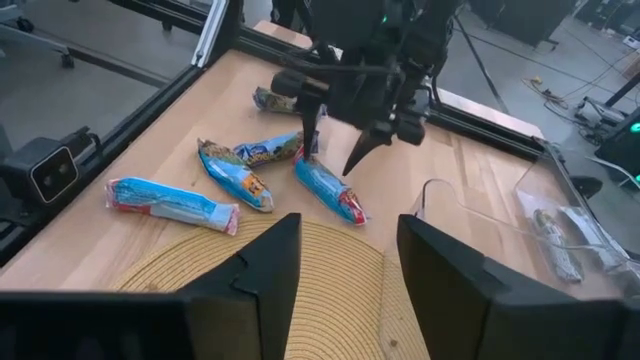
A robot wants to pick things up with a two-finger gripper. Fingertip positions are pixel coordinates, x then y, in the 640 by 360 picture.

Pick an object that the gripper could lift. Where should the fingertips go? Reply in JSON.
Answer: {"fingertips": [[161, 234], [189, 185]]}

